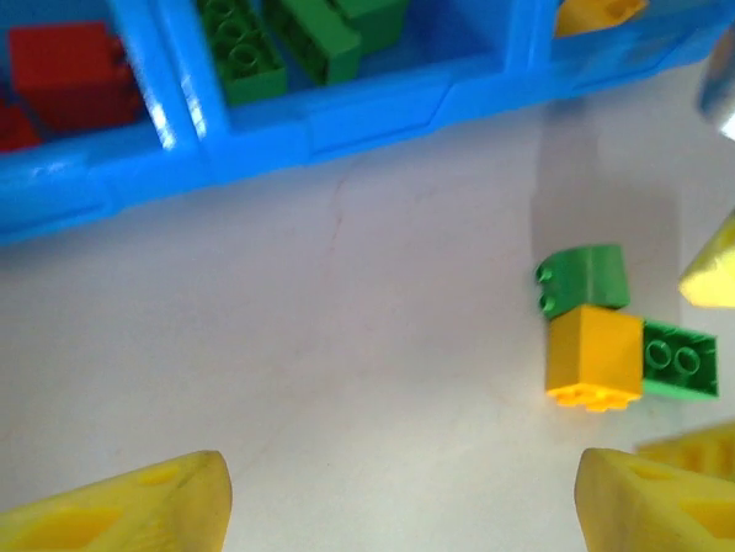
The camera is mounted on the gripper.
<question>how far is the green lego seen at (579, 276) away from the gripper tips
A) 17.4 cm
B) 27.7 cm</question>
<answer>A)</answer>
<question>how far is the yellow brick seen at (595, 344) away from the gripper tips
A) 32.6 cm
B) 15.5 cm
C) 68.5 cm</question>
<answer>B)</answer>
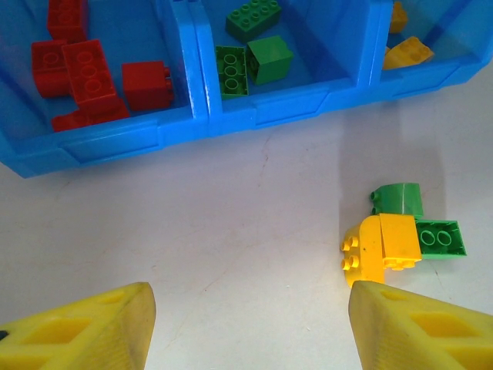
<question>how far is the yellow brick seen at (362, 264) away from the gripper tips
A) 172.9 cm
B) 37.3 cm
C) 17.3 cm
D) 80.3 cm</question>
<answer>C)</answer>
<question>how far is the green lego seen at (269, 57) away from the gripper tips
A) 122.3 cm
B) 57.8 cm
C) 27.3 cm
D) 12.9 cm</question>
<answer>C)</answer>
